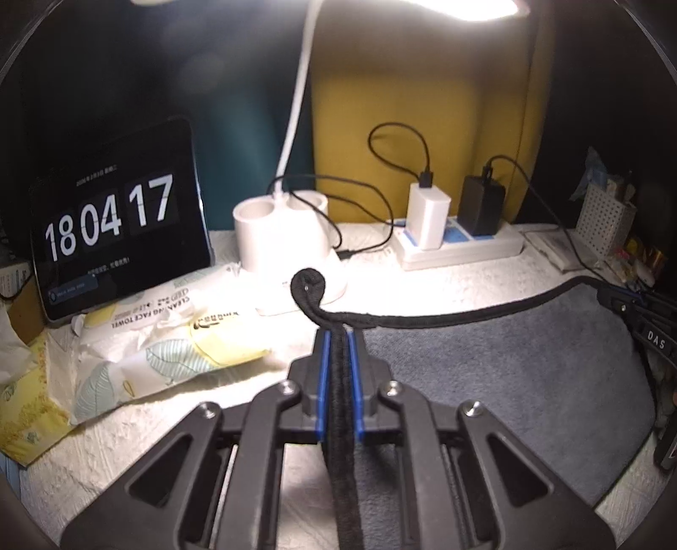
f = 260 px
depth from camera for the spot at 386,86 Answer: 22.0 cm
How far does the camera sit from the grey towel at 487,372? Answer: 12.2 cm
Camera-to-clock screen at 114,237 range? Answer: 19.8 cm
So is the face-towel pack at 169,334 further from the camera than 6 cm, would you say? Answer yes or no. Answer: yes
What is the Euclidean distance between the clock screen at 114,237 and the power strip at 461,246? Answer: 38.4 cm
